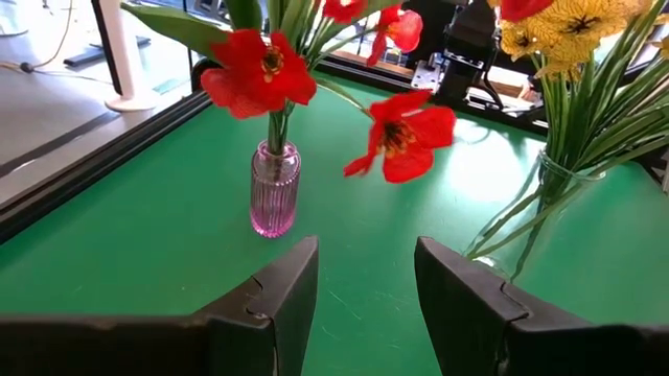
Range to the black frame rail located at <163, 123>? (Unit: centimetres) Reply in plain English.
The camera sees the black frame rail located at <163, 123> at a depth of 42.4 centimetres.
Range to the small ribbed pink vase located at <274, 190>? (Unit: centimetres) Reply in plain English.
The camera sees the small ribbed pink vase located at <274, 190> at a depth of 29.4 centimetres.
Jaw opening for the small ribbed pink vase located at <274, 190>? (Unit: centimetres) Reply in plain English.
The small ribbed pink vase located at <274, 190> is approximately 4.1 centimetres in width.
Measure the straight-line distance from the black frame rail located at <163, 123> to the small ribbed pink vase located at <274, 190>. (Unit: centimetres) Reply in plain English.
distance from the black frame rail located at <163, 123> to the small ribbed pink vase located at <274, 190> is roughly 22.6 centimetres
